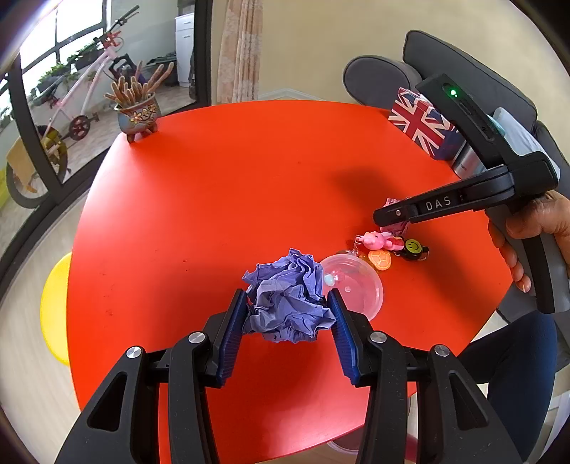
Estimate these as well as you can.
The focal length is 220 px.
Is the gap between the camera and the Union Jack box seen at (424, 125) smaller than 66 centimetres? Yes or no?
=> yes
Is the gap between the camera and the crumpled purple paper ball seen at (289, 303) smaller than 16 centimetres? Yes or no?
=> yes
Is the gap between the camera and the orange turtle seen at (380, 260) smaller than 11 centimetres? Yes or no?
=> no
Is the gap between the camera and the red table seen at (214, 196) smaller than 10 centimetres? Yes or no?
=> no
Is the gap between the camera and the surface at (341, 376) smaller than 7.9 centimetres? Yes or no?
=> no
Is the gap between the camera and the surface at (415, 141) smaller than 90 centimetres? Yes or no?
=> yes
